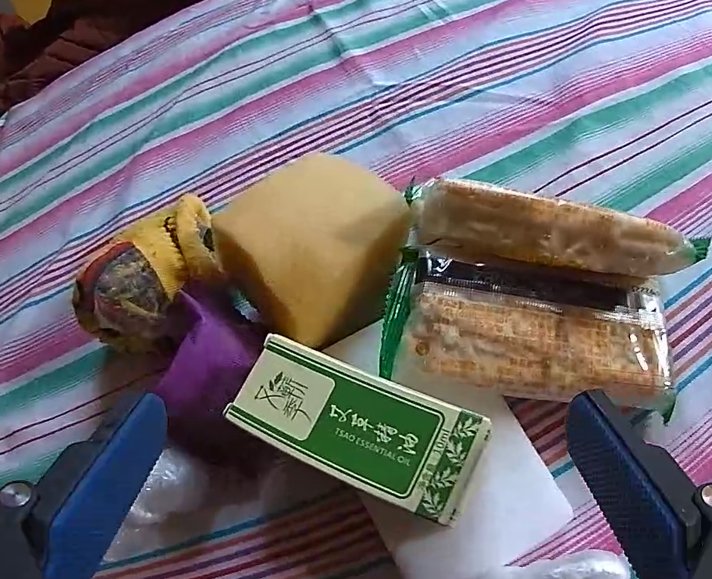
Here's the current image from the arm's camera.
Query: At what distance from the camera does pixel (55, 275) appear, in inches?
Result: 9.5 in
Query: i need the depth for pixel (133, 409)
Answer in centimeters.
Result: 9.8 cm
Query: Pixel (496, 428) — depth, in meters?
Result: 0.151 m
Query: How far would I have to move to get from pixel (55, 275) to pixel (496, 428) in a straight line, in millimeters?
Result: 243 mm
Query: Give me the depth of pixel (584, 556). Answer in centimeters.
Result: 10.9 cm
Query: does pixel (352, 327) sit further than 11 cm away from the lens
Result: yes
